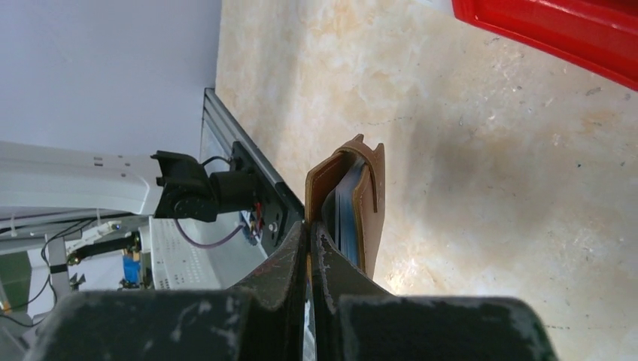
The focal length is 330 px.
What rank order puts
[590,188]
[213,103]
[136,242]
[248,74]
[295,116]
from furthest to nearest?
[136,242]
[213,103]
[248,74]
[295,116]
[590,188]

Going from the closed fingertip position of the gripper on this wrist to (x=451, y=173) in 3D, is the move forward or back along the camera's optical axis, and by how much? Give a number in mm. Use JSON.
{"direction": "forward", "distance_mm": 77}

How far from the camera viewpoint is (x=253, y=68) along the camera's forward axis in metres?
0.485

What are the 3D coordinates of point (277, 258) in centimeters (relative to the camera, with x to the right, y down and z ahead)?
(-1.3, 2.3, 9.8)

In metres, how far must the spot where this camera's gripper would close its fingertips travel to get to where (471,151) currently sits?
0.128

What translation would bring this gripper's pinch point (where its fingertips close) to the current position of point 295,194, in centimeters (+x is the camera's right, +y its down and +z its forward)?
(-2.7, -0.6, 26.9)

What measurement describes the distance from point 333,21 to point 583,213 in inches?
10.23

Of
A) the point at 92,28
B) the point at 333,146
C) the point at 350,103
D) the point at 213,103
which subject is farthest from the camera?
the point at 213,103

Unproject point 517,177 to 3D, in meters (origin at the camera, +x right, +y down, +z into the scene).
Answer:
(0.117, -0.003, 0.189)

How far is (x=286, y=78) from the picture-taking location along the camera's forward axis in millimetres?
405

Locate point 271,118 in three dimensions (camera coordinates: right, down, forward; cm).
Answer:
(-6.7, -8.9, 45.2)

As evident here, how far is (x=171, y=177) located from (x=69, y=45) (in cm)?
34.6

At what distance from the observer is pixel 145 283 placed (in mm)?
2777

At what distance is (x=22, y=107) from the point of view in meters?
0.555

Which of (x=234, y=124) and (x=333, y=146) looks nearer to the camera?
(x=333, y=146)

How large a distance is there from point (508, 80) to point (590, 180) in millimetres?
69

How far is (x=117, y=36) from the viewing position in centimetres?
56.6

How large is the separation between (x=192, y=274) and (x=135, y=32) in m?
0.496

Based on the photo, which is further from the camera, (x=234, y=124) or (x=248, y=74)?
(x=234, y=124)

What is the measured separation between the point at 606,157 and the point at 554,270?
66mm

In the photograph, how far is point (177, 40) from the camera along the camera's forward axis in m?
0.616

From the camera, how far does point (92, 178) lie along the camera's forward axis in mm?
349

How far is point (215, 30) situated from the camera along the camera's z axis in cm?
63.7

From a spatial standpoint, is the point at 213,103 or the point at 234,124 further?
the point at 213,103

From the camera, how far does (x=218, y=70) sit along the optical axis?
0.616 meters

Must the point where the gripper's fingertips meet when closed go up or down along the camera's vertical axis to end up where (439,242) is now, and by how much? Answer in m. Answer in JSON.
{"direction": "down", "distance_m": 0.024}

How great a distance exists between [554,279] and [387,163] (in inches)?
5.54
